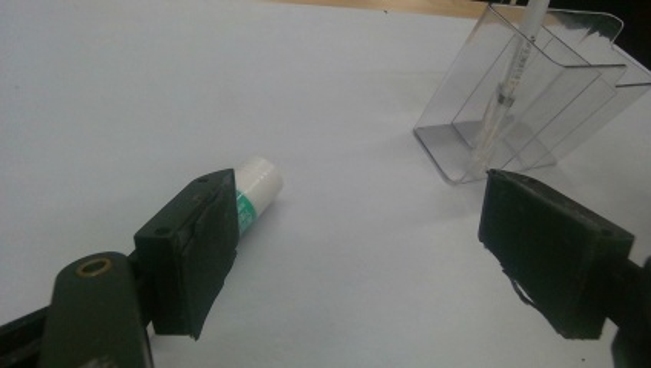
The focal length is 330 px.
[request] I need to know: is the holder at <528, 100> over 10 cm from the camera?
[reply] yes
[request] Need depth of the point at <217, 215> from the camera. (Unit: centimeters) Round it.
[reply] 8 cm
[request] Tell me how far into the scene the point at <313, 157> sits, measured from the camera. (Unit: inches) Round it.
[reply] 9 in
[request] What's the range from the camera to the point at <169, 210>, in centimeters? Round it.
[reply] 7 cm
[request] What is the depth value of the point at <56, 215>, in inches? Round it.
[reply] 6 in
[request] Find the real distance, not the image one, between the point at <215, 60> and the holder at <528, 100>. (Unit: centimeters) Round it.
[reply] 22 cm
